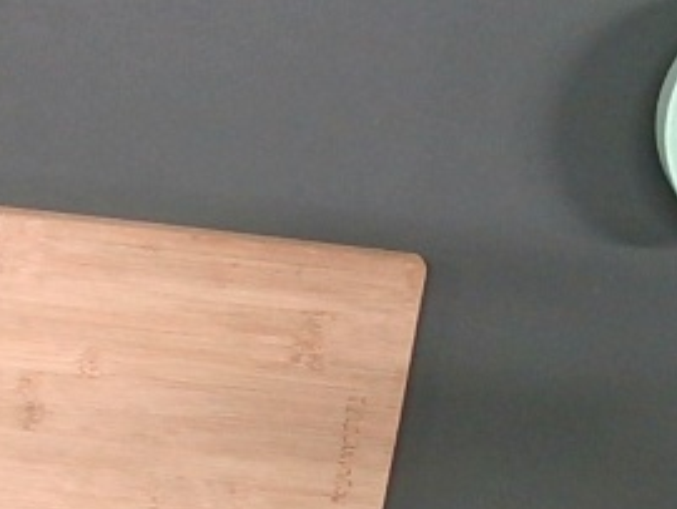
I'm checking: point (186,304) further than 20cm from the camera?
Yep.
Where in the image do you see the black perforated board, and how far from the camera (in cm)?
Not in the image.
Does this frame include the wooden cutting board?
Yep.
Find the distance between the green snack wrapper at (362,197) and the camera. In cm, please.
Not in view.
